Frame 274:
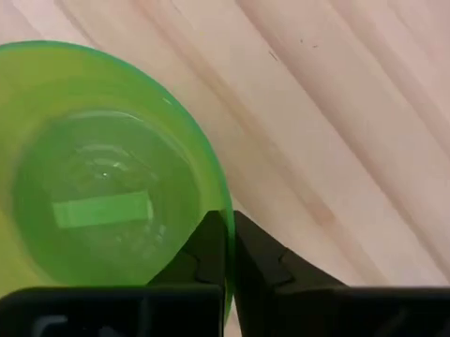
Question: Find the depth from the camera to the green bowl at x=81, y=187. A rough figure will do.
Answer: 14 centimeters

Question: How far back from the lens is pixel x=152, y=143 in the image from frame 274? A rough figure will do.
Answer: 13 centimeters

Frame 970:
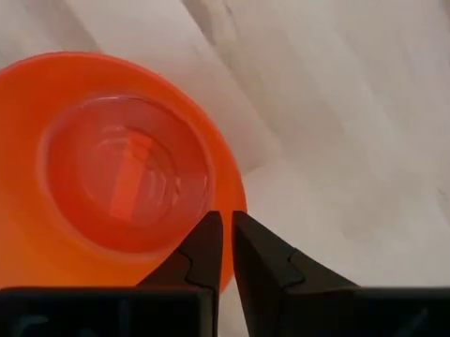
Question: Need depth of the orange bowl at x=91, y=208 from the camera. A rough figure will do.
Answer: 15 centimeters

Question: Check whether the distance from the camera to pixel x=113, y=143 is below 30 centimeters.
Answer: yes

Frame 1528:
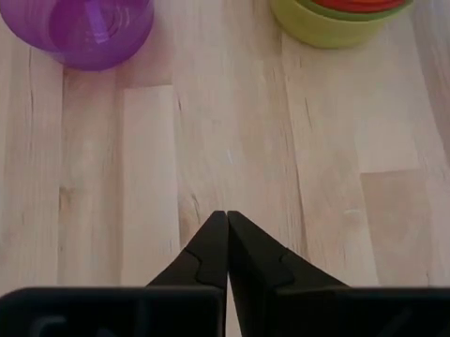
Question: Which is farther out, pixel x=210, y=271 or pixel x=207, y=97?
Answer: pixel x=207, y=97

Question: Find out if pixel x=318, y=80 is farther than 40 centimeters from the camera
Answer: no

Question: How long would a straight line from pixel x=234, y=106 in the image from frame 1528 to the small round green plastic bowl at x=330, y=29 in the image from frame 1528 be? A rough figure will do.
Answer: 9 centimeters

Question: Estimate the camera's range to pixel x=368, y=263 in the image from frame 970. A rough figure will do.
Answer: 17 centimeters

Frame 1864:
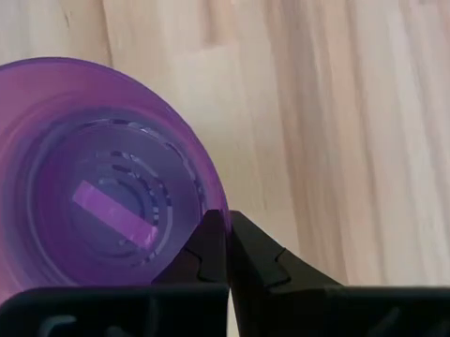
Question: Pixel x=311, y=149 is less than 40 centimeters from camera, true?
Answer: yes

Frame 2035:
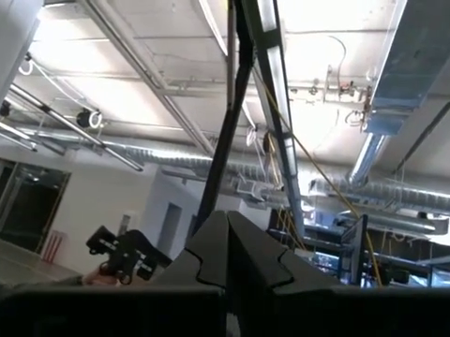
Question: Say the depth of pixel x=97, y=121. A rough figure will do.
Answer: 487 centimeters

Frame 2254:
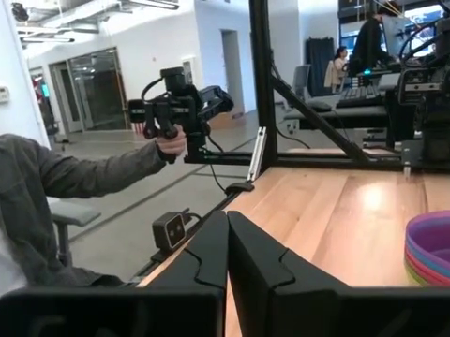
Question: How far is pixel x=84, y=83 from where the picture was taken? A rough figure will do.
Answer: 539 centimeters

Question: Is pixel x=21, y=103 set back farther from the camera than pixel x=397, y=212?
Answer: yes

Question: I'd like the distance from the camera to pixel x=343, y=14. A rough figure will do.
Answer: 481 centimeters

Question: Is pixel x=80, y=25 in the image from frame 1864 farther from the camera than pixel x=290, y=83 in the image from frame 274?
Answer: yes

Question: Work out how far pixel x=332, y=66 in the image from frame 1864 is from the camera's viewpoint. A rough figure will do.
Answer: 21 centimeters

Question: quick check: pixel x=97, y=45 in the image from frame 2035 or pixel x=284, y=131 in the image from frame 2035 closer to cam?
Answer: pixel x=284, y=131 in the image from frame 2035

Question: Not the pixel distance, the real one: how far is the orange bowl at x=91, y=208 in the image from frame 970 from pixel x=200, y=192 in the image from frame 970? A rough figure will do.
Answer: 6 centimeters

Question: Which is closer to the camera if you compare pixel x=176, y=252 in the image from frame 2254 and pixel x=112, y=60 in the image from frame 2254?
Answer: pixel x=176, y=252 in the image from frame 2254

